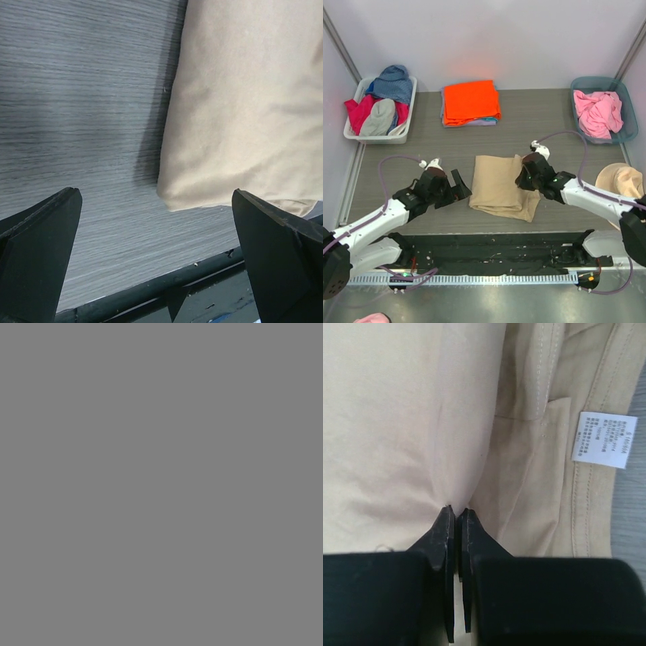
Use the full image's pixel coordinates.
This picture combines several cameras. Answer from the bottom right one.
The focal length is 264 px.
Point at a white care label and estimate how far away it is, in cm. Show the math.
Pixel: (603, 438)
Opposite edges: (600, 464), (608, 413)
Apparent size = √((608 - 600)² + (464 - 413)²) = 52 px
Real size ≈ 3.2 cm
Depth = focal length · real size / apparent size = 264 · 3.2 / 52 = 16.2 cm
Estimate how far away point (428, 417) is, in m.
0.19
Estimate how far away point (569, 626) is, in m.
0.03
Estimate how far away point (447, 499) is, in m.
0.15
